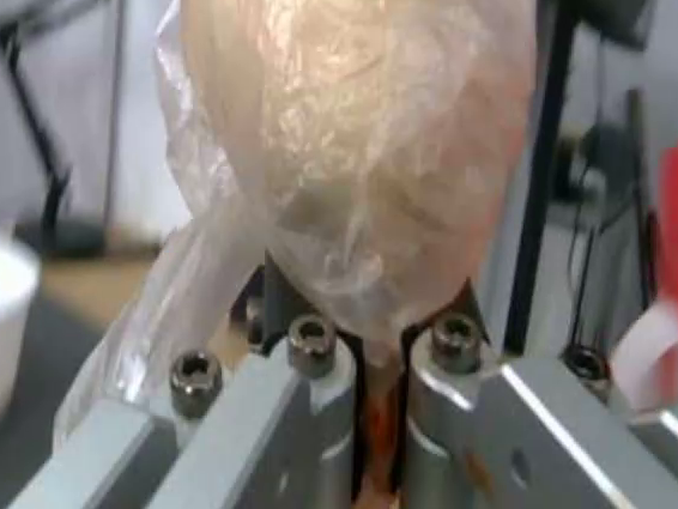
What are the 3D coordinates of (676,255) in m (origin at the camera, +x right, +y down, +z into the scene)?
(0.095, 0.000, 0.172)

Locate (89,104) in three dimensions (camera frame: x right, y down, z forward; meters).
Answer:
(-0.472, -0.211, 1.057)

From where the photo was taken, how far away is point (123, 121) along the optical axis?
1061mm

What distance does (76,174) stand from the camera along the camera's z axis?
1094mm

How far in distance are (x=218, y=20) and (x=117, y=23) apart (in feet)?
3.409

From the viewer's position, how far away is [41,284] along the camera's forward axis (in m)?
0.786

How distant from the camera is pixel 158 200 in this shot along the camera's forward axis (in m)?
1.027

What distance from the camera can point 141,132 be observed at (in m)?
1.038

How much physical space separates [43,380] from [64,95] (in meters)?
0.642

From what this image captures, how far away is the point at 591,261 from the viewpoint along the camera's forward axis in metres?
1.785

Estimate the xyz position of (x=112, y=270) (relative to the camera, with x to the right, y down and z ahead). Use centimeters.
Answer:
(-35.1, 1.9, 88.0)

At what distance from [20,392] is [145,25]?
0.609 meters

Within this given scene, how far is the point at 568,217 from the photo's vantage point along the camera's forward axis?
1792 mm

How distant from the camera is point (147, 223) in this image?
104.5 cm

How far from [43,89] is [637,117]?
2.399 m

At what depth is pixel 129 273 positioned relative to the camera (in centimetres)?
88.5

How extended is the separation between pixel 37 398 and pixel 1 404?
0.221 ft

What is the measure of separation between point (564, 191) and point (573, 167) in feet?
0.359
